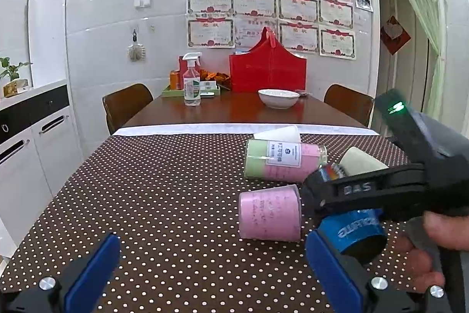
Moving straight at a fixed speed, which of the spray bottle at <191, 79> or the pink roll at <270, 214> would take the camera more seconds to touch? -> the spray bottle
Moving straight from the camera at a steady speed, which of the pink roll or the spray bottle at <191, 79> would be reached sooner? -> the pink roll
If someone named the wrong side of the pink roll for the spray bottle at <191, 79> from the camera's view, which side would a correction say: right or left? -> left
